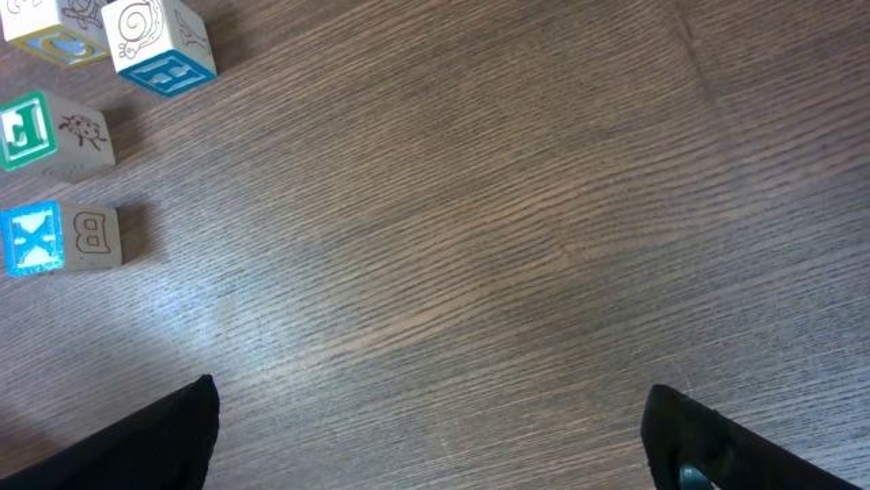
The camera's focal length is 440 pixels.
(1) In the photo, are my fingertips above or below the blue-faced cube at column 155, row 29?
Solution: Below
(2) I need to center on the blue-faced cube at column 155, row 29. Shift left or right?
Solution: Left
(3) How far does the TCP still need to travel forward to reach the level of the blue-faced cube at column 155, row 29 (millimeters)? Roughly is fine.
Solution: Around 135 millimeters
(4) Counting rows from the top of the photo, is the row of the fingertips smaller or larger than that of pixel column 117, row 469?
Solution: Smaller
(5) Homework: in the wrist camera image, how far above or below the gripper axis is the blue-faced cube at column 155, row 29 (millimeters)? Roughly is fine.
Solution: 77 millimeters up
